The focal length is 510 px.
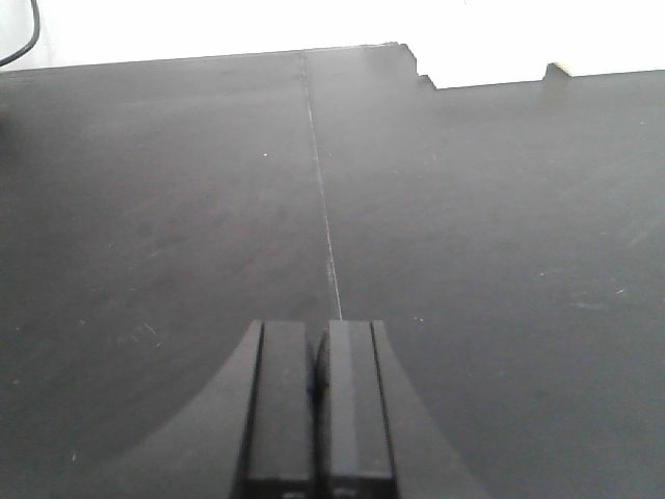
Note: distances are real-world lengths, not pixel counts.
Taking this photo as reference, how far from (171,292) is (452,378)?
0.182 m

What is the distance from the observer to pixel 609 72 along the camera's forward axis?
0.624 metres

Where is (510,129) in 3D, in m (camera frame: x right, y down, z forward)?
(0.187, -0.095, 0.506)

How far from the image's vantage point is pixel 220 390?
8.8 cm

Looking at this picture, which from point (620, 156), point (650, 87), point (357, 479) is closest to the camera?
point (357, 479)

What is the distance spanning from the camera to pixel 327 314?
0.309m

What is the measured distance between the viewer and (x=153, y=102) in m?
0.622

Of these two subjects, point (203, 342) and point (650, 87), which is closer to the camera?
point (203, 342)

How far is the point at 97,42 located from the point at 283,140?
1.350 feet

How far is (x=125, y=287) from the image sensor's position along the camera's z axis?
0.340 m

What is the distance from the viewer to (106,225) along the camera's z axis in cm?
40.5

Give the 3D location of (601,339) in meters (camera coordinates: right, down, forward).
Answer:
(0.154, 0.062, 0.283)

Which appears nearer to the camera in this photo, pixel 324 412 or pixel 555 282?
pixel 324 412

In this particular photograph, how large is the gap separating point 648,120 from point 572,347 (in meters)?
0.346

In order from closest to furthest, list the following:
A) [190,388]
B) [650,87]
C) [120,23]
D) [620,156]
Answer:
[190,388], [620,156], [650,87], [120,23]

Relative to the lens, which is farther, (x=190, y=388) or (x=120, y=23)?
(x=120, y=23)

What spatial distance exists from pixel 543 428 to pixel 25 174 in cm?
47.4

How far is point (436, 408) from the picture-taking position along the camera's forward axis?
252mm

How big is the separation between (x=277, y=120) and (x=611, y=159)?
32.6 cm

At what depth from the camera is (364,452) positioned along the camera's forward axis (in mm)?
79

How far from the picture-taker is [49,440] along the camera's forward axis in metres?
0.246

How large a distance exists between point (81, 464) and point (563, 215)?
0.344 metres

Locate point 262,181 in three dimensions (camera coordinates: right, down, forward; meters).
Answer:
(-0.051, -0.039, 0.450)
